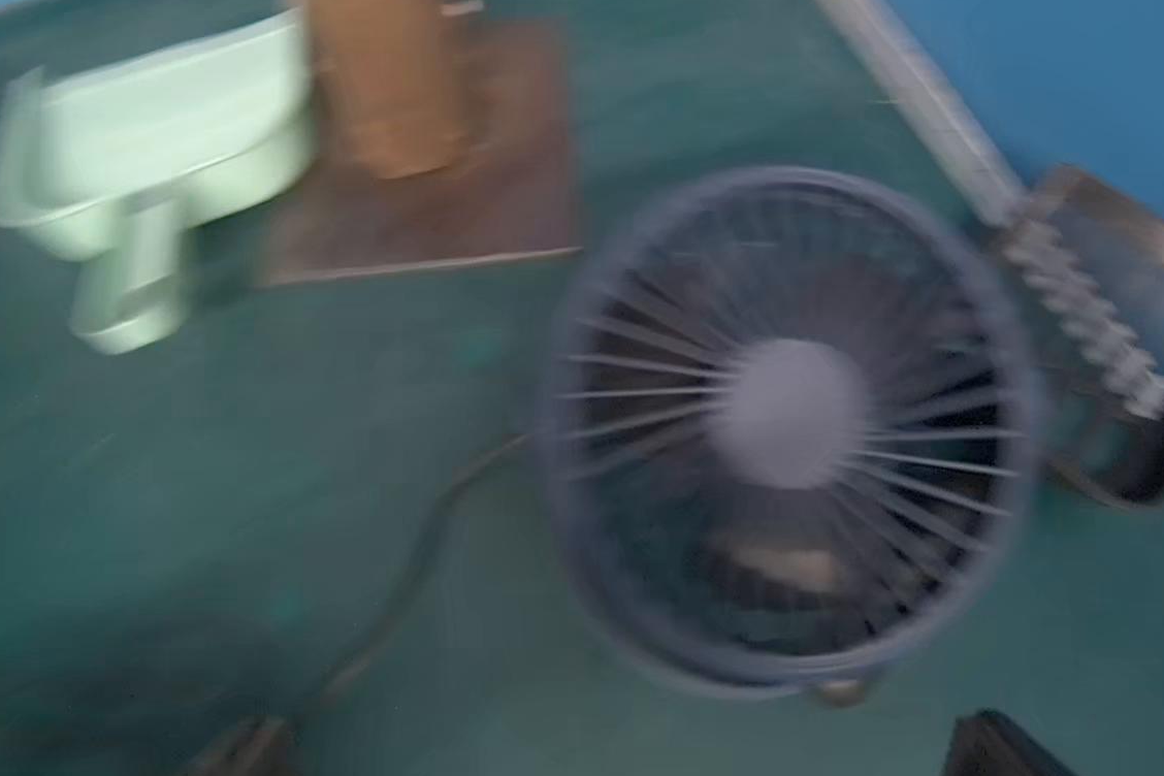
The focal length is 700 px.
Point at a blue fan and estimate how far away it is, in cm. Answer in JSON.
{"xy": [789, 415], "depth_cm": 18.9}
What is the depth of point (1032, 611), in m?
0.259
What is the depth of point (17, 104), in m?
0.372
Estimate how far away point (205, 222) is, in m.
0.336
